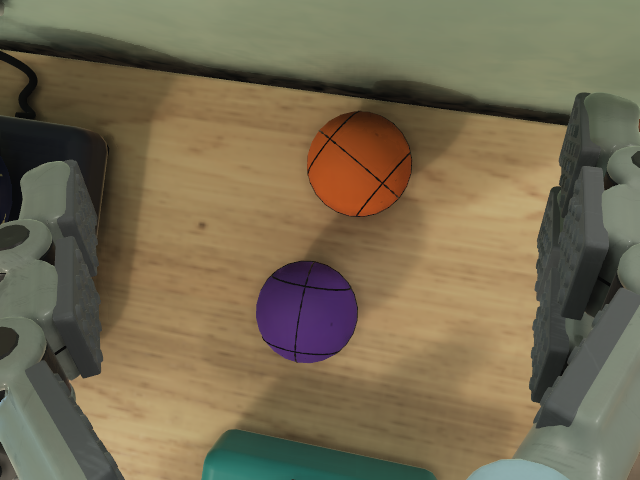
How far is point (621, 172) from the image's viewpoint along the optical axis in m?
0.104

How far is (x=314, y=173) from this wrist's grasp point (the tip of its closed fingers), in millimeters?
231

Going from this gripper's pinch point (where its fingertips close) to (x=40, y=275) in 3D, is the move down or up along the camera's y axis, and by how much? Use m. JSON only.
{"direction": "down", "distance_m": 0.022}

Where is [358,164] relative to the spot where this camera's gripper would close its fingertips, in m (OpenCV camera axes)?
(0.025, -0.032, 0.211)

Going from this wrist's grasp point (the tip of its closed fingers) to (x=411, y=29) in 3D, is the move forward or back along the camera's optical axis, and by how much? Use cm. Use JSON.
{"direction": "forward", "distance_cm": 13.4}

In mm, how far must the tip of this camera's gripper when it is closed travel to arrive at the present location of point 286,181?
292

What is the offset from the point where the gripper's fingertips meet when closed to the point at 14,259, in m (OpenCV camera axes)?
(-0.060, 0.019, -0.034)

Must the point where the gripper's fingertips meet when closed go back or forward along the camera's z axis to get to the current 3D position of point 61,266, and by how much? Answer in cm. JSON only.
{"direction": "back", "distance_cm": 3.5}

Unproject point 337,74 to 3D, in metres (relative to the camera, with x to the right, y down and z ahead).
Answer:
(0.013, -0.119, 0.405)

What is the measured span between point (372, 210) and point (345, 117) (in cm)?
6.4

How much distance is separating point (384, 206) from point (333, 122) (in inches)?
2.57

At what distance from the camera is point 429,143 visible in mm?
419

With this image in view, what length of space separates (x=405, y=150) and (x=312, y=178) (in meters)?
0.064

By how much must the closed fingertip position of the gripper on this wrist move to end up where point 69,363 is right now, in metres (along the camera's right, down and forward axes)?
(-0.048, 0.039, -0.037)

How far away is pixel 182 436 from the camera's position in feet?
1.500

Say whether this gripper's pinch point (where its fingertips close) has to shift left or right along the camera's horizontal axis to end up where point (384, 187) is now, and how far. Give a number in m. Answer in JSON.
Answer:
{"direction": "right", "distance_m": 0.042}

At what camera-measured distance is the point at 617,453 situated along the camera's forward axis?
0.067 metres

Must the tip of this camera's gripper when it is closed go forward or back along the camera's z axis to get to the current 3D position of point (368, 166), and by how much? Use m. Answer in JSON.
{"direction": "forward", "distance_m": 0.211}

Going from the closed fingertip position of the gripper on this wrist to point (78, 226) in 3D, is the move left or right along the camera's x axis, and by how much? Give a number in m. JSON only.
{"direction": "left", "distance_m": 0.053}

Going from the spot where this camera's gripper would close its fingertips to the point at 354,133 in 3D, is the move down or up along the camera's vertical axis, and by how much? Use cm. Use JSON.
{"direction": "up", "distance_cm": 5.3}
